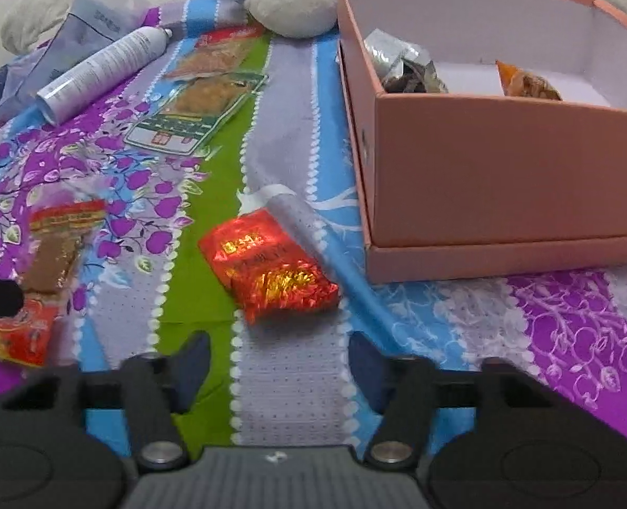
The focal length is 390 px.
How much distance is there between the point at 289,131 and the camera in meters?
0.333

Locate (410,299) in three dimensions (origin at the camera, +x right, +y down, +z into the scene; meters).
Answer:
(0.056, 0.026, 0.219)

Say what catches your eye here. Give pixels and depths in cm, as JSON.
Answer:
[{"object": "red foil packet", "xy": [269, 268], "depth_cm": 21.9}, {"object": "pink box", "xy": [509, 168], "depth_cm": 15.9}, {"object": "bedspread", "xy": [588, 321], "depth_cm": 19.1}]

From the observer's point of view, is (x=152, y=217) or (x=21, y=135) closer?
(x=152, y=217)

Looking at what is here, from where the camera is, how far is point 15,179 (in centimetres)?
32.1

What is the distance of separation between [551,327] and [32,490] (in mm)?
237

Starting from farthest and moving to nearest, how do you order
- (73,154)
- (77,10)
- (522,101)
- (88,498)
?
(77,10), (73,154), (522,101), (88,498)

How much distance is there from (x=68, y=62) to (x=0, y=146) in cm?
14.9

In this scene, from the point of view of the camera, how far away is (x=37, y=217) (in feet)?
0.918

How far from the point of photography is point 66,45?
0.383m

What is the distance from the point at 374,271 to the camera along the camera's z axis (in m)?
0.218

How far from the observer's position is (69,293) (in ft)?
0.749

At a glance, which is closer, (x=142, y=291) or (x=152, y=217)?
(x=142, y=291)

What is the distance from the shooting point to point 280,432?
0.177 metres

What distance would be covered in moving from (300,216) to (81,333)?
162 mm

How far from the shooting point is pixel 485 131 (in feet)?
0.476

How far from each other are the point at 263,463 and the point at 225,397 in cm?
14.7

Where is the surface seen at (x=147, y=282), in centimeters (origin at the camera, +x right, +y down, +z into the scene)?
(-10.5, 1.8, 23.3)
